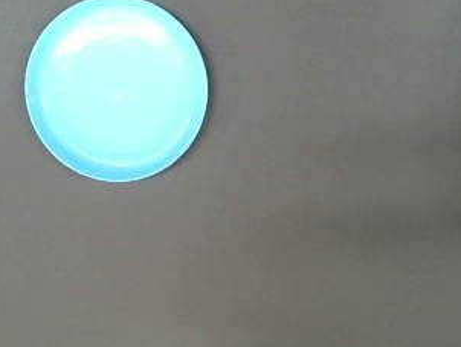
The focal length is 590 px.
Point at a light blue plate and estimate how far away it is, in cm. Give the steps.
Pixel: (116, 71)
Opposite edges: (25, 88), (206, 88)
Span in pixels = 206 − 25 = 181 px
Real span ≈ 18.4 cm
Depth = focal length × real span / span in pixels = 590 × 18.4 / 181 = 60.0 cm
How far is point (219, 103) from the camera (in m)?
0.61
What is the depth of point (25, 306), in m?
0.66
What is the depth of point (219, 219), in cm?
62.5
